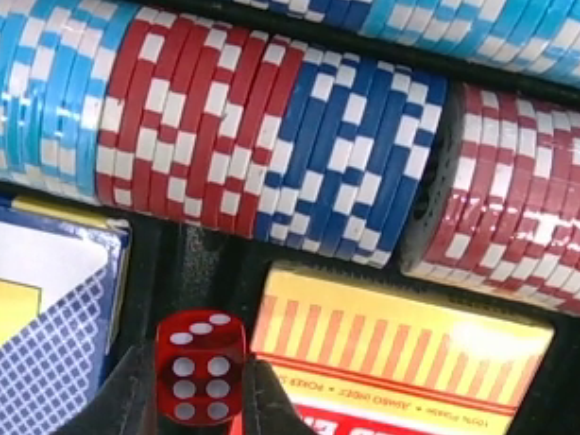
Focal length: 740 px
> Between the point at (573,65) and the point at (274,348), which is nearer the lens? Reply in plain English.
It looks like the point at (573,65) is nearer.
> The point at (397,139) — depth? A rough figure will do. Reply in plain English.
That's 133 mm.
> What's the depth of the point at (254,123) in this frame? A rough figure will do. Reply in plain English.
I'd say 130 mm.
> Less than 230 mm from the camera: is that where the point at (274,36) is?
Yep
